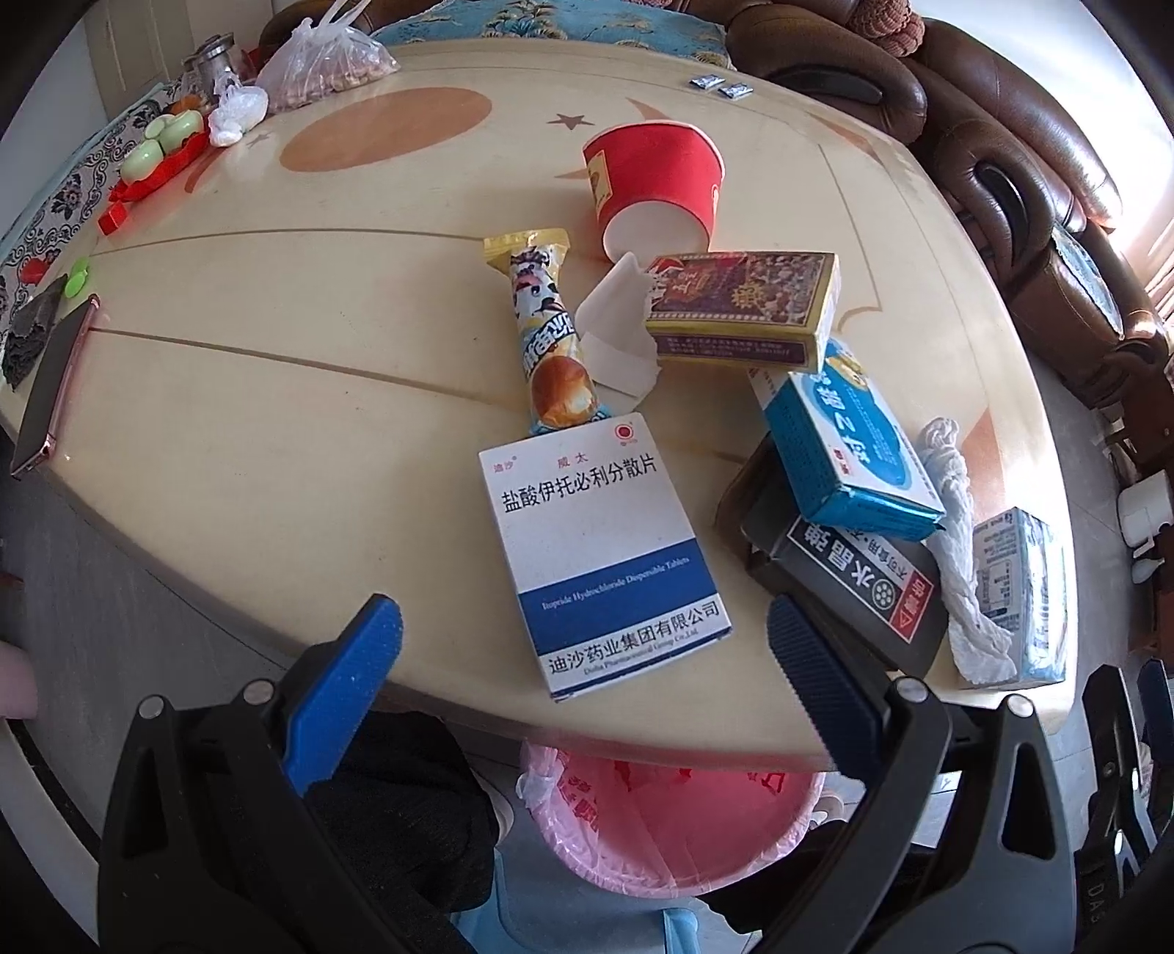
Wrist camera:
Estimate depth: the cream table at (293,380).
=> Estimated at 18.0cm.
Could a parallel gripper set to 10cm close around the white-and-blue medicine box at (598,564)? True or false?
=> True
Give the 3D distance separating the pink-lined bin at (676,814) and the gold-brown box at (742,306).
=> It's about 50.6cm.
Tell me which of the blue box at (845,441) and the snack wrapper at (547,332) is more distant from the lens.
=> The snack wrapper, I'd say.
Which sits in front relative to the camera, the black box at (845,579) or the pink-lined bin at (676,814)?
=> The black box is nearer.
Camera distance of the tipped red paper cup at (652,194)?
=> I'd estimate 17.4cm.
